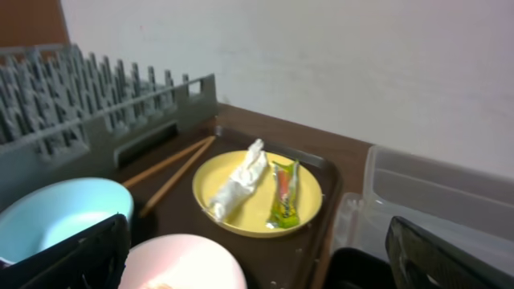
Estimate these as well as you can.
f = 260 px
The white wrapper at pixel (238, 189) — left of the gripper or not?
yep
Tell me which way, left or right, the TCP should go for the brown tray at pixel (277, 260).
To line up with the brown tray at pixel (277, 260), the gripper must shift right.
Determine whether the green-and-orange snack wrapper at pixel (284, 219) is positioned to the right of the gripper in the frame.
yep
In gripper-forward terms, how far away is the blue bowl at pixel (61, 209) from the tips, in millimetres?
The fingertips would come level with the blue bowl at pixel (61, 209) after a forward move of 167 millimetres.
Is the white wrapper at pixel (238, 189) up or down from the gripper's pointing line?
For pointing at the white wrapper at pixel (238, 189), the required vertical shift in gripper coordinates is down.
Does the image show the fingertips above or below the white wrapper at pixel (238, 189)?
In the image, the fingertips are below the white wrapper at pixel (238, 189).
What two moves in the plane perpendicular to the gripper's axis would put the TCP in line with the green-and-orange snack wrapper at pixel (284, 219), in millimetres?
To line the gripper up with the green-and-orange snack wrapper at pixel (284, 219) in its own frame, it should move 37 millimetres right and 157 millimetres down.
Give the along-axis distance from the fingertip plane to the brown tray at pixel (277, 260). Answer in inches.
The brown tray at pixel (277, 260) lies ahead of the gripper tips, along the gripper axis, by 5.5 inches.
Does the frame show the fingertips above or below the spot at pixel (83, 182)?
The fingertips appear below the spot at pixel (83, 182) in the frame.
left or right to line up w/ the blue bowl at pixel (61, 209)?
To line up with the blue bowl at pixel (61, 209), the gripper must shift left.
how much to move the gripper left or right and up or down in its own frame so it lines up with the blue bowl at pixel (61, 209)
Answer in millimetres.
The alignment correction needed for the blue bowl at pixel (61, 209) in the gripper frame is 225 millimetres left and 123 millimetres down.
